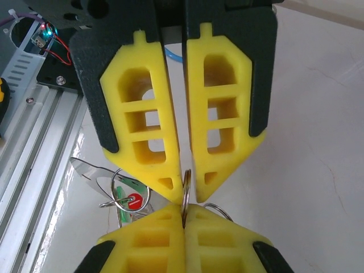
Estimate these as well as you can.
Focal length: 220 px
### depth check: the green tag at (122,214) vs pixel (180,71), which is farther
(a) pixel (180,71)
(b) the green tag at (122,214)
(a) pixel (180,71)

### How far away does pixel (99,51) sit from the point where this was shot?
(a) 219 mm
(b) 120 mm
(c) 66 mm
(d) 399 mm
(c) 66 mm

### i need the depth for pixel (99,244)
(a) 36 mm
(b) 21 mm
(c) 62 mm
(c) 62 mm

